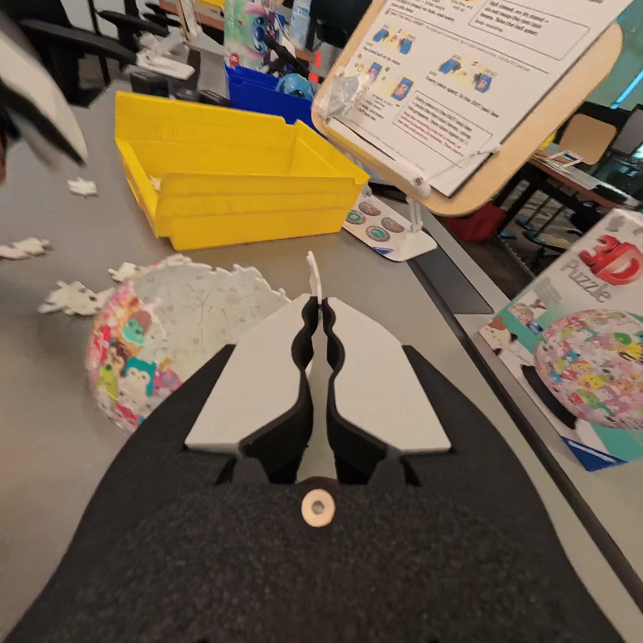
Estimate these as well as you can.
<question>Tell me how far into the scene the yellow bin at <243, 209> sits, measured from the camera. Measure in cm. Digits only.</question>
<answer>32.7</answer>
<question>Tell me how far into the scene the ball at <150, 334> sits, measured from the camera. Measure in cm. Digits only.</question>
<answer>11.9</answer>
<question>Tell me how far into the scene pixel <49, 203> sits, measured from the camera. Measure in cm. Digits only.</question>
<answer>32.6</answer>
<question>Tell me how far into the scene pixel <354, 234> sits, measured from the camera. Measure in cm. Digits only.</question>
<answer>47.4</answer>
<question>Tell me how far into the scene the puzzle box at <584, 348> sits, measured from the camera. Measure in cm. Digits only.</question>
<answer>28.4</answer>
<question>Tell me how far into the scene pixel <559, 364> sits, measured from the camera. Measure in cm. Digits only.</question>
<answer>30.5</answer>
